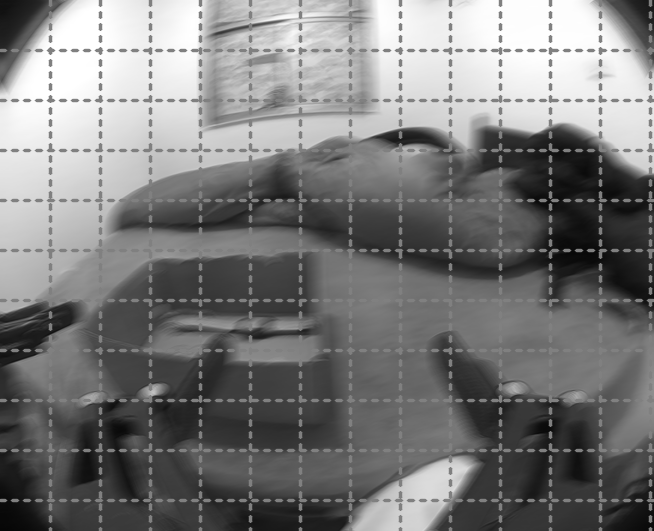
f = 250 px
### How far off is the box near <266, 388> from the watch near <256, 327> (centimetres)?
Roughly 17.1 cm.

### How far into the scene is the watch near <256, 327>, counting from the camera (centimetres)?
Roughly 35.3 cm.

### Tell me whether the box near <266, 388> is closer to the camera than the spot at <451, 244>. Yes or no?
Yes.

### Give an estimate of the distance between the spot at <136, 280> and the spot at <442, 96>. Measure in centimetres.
Roughly 227.9 cm.

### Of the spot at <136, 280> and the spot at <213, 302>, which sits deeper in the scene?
The spot at <213, 302>.

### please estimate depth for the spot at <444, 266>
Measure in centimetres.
Roughly 54.6 cm.

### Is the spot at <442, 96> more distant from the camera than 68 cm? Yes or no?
Yes.

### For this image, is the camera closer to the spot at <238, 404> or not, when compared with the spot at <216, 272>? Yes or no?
Yes.

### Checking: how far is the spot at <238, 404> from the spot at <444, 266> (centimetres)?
Roughly 50.5 cm.

